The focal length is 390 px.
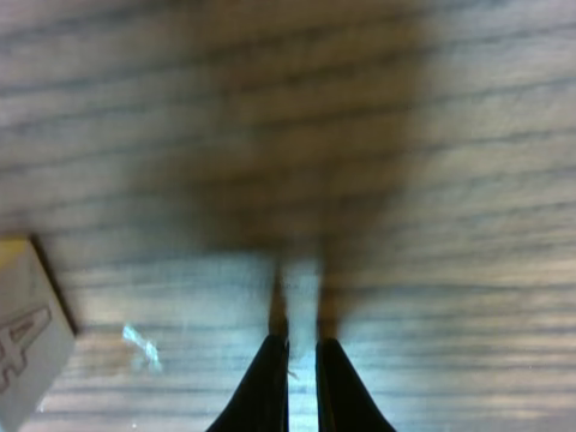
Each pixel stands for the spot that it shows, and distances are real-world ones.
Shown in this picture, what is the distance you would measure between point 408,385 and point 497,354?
0.98 inches

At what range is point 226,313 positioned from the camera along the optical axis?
0.096m

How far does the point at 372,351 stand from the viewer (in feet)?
0.327

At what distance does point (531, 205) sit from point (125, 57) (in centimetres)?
8.6

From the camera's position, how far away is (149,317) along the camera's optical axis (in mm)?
98

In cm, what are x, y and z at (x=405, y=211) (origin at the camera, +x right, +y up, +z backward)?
(2.5, 0.1, -8.2)

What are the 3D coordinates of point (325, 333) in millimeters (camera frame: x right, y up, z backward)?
(10, -29, -98)

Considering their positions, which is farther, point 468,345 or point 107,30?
point 468,345

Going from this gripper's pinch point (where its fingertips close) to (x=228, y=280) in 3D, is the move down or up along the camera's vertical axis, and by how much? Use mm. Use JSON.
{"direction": "up", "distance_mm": 20}

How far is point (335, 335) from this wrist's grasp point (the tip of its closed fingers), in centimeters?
0.8

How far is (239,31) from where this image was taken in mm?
68

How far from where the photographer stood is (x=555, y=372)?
0.101m

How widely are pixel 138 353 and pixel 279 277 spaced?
0.044m

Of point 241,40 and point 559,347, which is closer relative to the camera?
point 241,40

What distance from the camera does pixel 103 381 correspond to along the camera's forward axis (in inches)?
4.26

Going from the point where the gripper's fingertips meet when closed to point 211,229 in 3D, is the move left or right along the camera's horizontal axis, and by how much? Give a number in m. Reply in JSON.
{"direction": "left", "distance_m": 0.023}

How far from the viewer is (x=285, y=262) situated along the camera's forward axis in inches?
3.50

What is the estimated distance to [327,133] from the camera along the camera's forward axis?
75 mm

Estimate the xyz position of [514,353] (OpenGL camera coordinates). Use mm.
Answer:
(60, -36, -98)

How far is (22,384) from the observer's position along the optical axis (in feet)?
0.263

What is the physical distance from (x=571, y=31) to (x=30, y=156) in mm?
105

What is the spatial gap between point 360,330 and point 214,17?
76 mm

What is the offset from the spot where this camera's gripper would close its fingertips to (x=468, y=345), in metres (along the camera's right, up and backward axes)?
(0.040, 0.001, -0.003)

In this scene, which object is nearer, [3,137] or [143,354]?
[3,137]

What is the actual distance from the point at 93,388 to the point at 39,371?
0.028 m
